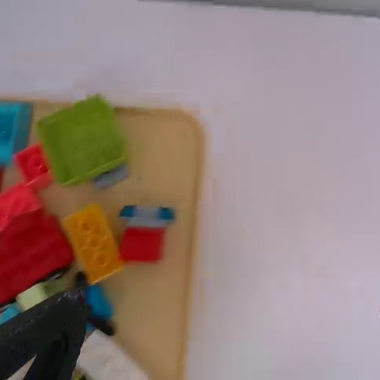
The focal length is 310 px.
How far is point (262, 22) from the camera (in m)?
0.338
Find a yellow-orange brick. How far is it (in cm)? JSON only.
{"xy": [95, 242], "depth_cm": 27.2}
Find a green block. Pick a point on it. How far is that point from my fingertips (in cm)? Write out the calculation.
Where the fingertips would meet: at (234, 305), depth ≈ 9.5 cm
Green block: at (84, 142), depth ≈ 28.6 cm
Ahead = object depth - fingertip depth = 28.6 - 9.5 = 19.1 cm
Right of the fingertips ≈ -13.8 cm
Down from the fingertips ≈ -8.2 cm
Distance = sqrt(ahead^2 + right^2 + down^2) = sqrt(19.1^2 + (-13.8)^2 + (-8.2)^2) = 24.9 cm
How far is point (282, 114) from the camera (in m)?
0.320
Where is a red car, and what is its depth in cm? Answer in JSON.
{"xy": [20, 262], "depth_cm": 26.2}
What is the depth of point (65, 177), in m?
0.266
